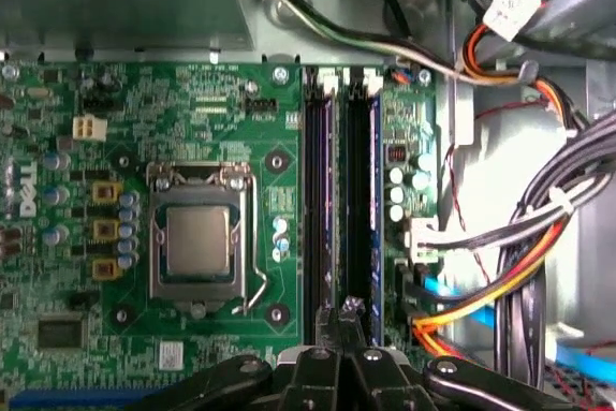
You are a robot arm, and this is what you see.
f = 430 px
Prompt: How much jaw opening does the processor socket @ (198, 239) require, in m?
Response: 0.030 m

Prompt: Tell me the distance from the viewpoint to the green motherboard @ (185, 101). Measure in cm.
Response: 21.1 cm

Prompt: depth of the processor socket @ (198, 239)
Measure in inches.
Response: 8.0 in

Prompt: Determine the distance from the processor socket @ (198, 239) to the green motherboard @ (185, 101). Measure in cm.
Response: 6.8 cm

